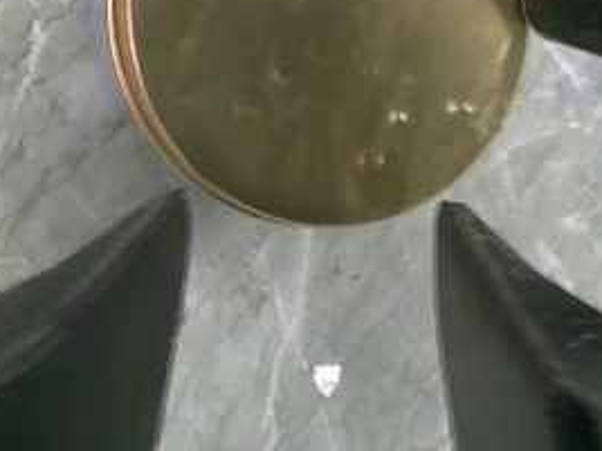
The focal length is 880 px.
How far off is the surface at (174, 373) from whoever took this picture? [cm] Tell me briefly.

Somewhere near 23.3 cm.

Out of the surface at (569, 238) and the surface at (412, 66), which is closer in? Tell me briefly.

Should be the surface at (412, 66).

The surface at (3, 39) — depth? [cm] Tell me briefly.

It's 20.4 cm away.

